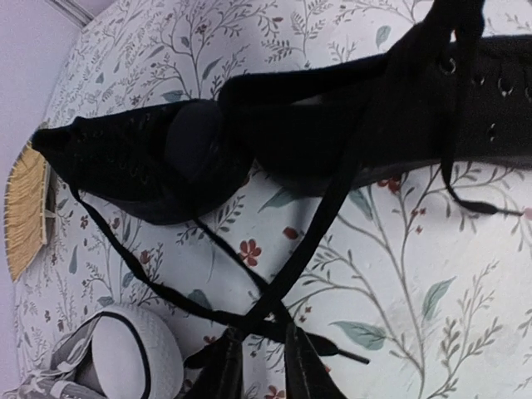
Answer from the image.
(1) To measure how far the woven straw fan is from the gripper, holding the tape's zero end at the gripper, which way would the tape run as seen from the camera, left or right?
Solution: Left.
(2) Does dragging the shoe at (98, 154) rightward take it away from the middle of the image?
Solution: No.
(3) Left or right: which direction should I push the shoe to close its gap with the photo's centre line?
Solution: Right.
